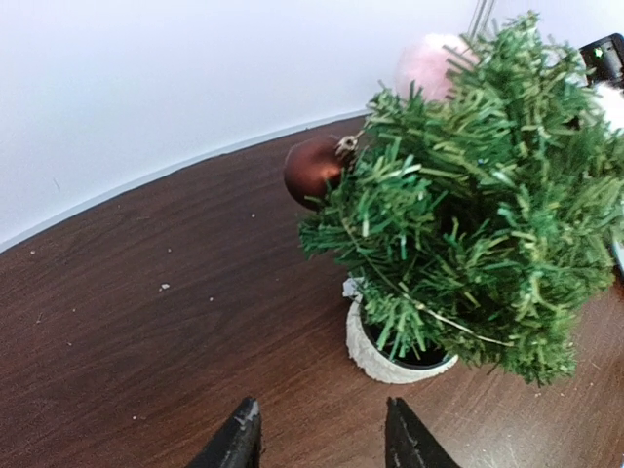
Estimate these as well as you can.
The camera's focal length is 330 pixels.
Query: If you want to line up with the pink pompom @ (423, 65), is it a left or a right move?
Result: right
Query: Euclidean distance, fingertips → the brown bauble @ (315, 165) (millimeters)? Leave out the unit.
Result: 136
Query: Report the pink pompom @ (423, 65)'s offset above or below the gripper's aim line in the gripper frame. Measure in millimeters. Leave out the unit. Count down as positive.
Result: -109
